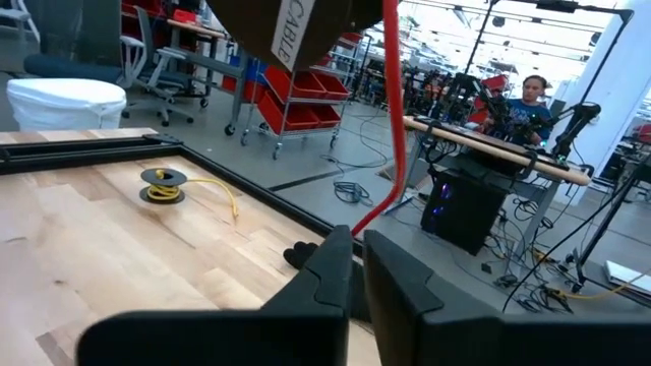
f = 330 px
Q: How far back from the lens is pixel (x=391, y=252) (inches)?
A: roughly 3 in
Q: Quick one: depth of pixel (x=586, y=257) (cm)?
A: roughly 232 cm
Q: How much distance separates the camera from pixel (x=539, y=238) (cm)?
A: roughly 265 cm
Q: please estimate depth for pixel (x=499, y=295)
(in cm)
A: roughly 195 cm
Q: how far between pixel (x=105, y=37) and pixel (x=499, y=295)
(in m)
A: roughly 3.27 m
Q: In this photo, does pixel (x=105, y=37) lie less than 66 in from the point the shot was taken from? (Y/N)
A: N
